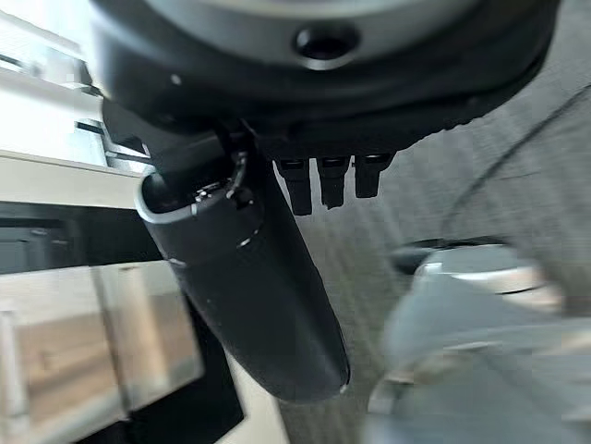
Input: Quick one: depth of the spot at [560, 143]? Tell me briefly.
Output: The range from the camera to the spot at [560, 143] is 18.4 in.
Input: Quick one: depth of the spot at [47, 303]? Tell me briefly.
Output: The range from the camera to the spot at [47, 303] is 18.6 in.
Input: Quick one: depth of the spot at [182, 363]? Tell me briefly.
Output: The range from the camera to the spot at [182, 363] is 24.0 in.
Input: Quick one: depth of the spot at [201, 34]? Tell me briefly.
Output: The range from the camera to the spot at [201, 34] is 1.6 in.
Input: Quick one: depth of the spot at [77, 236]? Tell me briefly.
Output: The range from the camera to the spot at [77, 236] is 21.6 in.
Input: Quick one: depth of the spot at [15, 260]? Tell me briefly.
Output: The range from the camera to the spot at [15, 260] is 18.3 in.
